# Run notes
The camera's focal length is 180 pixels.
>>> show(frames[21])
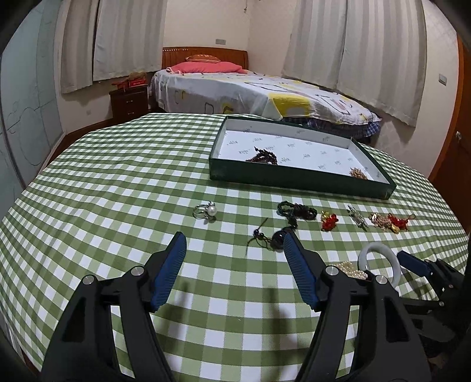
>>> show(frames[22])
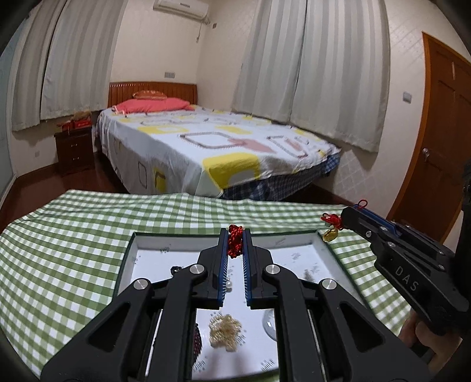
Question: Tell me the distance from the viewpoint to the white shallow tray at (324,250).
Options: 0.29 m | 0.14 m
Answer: 0.29 m

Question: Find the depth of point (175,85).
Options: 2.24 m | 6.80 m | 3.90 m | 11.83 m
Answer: 2.24 m

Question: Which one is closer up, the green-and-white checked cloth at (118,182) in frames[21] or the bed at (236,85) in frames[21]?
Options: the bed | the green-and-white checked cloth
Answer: the green-and-white checked cloth

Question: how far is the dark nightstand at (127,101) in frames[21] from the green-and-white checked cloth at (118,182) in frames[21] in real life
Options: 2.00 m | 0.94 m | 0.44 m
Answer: 2.00 m

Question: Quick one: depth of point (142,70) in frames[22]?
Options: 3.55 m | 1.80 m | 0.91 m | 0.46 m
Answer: 1.80 m

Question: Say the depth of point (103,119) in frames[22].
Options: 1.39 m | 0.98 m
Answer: 1.39 m

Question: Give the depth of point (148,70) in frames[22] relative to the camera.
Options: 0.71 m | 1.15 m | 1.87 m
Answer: 1.87 m

